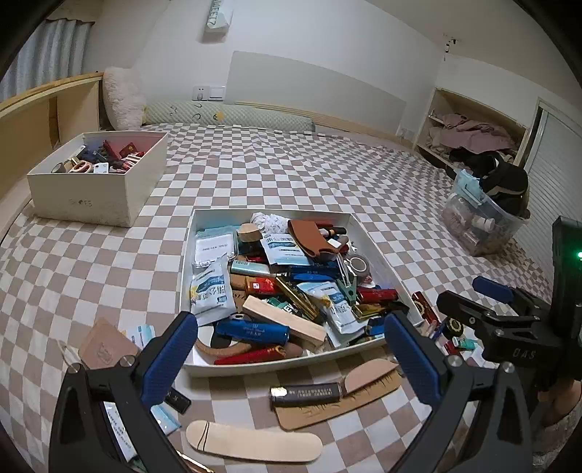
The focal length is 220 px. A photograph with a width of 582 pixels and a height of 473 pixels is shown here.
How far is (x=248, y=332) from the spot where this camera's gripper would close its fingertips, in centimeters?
11.4

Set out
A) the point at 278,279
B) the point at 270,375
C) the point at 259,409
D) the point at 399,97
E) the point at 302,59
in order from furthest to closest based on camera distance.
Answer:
1. the point at 399,97
2. the point at 302,59
3. the point at 278,279
4. the point at 270,375
5. the point at 259,409

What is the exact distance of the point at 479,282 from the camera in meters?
0.192

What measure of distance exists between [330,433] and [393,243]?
0.425 m

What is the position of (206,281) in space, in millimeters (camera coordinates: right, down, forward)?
(-106, 41, 272)

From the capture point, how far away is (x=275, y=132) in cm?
94.9

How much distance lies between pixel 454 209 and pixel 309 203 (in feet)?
1.735

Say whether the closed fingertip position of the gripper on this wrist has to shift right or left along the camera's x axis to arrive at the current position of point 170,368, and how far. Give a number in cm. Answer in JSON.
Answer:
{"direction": "left", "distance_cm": 5.0}

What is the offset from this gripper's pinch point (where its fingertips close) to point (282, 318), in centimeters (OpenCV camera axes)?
(-0.7, 4.1, 10.6)

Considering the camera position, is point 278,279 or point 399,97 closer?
point 278,279

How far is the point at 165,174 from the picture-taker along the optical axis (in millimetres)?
517

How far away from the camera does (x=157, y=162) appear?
0.435 m

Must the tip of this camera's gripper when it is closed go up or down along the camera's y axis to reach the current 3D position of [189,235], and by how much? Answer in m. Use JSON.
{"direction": "up", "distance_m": 0.055}

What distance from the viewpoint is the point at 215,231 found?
1.172ft

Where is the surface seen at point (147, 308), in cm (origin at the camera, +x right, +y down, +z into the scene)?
(-18.9, 7.9, 24.9)

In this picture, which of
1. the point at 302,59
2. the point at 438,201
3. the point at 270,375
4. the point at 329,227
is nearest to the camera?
the point at 270,375

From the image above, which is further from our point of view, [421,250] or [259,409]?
[421,250]

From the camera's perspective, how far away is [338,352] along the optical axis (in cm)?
22.4

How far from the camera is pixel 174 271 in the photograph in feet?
1.012

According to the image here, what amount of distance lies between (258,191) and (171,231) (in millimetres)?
240

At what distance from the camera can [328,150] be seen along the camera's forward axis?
3.002 ft

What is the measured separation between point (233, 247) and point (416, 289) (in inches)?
13.60

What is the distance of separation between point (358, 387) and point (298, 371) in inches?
2.97

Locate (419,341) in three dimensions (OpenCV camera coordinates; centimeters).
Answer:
(5.4, 3.8, 7.6)

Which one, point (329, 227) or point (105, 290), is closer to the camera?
point (105, 290)

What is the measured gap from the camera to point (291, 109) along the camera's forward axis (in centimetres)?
108.8

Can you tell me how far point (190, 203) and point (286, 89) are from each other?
0.973m
